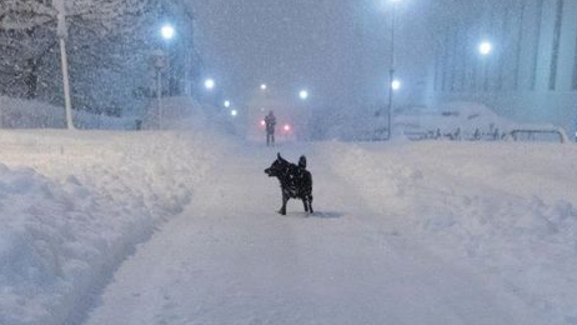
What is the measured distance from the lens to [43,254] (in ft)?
16.4

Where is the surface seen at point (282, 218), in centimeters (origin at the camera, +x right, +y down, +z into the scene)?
(-9, 90, 862)

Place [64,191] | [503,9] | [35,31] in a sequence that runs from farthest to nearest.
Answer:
[503,9] > [35,31] > [64,191]

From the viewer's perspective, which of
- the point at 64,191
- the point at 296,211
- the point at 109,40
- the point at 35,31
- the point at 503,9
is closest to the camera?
the point at 64,191

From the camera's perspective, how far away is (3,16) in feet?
71.5

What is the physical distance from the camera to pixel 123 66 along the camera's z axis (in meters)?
33.8

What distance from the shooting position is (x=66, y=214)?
6519mm

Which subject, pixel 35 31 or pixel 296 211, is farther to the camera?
pixel 35 31

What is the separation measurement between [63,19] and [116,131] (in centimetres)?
502

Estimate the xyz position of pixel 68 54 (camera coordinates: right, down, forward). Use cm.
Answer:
(-1184, -581, 2893)

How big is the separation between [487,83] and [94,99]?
1694 inches

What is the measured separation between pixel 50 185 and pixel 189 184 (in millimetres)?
4304

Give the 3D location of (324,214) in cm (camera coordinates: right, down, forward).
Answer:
(60, 87, 897)

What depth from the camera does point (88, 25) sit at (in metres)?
24.9

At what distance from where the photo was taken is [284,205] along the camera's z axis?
8818 millimetres

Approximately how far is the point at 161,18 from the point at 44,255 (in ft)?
155

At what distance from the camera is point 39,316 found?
4071 mm

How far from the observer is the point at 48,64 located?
29.2 meters

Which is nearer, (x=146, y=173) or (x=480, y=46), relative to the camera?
(x=146, y=173)

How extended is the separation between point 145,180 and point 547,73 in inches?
1720

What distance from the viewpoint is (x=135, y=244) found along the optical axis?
6.80 metres

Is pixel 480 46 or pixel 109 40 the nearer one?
pixel 109 40

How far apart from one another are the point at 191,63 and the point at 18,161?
63068mm
